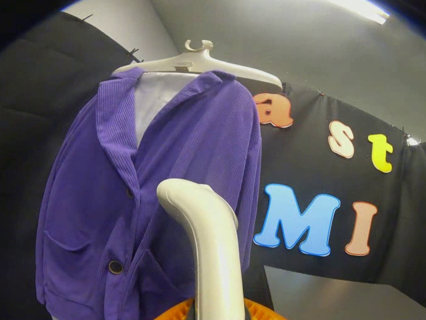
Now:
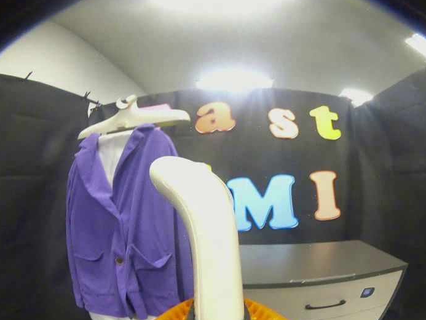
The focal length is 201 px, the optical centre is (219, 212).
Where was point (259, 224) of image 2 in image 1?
[288, 244]
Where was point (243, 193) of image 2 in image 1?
[281, 204]
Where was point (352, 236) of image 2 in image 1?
[370, 277]
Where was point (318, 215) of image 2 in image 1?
[349, 248]
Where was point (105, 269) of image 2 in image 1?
[87, 269]
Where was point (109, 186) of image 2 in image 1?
[136, 139]
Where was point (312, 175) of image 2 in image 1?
[355, 204]
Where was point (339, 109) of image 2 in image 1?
[394, 143]
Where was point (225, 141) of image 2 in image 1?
[277, 139]
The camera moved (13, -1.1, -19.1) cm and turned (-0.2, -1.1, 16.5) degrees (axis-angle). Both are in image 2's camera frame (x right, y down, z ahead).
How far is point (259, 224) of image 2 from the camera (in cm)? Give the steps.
Match in image 1: (288, 244)
Lens distortion: too large to triangulate
Depth by eye ≈ 99.2 cm
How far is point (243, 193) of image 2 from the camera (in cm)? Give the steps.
Match in image 1: (281, 204)
Lens distortion: small
With the camera's turn undone = (281, 204) rotated by (0.2, 1.1, -16.5) degrees = (280, 185)
Shift in x = 280 - 243 = 37 px
Pixels from centre = 280 - 219 = 61 px
Depth = (focal length * move right - pixels from centre * move ahead) / shift = (201 * 13 - 61 * (-19.1)) / 37 = (2613 - (-1165.1)) / 37 = 3778.1 / 37 = 102.1 cm
